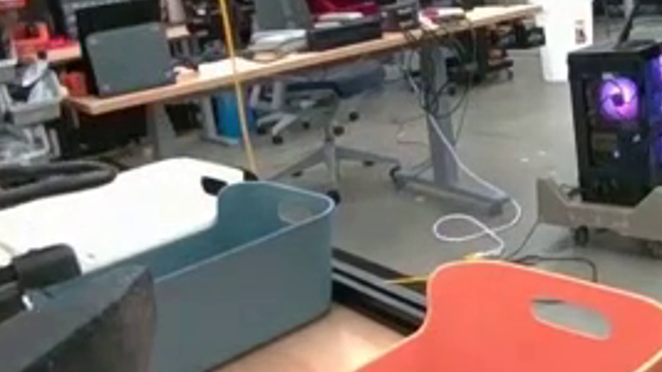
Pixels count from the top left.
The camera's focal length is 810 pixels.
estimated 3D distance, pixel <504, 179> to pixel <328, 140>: 0.92 metres
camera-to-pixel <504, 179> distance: 3.17 metres
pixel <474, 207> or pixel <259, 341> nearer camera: Pixel <259, 341>
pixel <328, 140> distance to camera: 3.73 metres
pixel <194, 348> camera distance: 0.52 metres
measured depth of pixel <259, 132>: 4.12 metres
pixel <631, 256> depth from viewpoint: 2.34 metres
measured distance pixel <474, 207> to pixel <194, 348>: 2.51 metres
